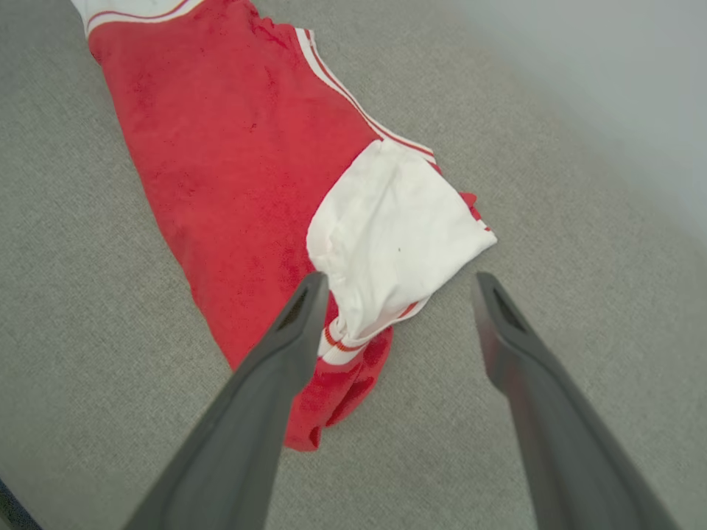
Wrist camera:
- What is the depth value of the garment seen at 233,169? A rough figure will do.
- 224 mm
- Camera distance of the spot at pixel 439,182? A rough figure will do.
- 247 mm
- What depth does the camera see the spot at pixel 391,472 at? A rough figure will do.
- 221 mm
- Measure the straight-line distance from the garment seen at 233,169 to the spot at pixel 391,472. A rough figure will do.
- 210 mm
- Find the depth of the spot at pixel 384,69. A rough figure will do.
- 306 mm
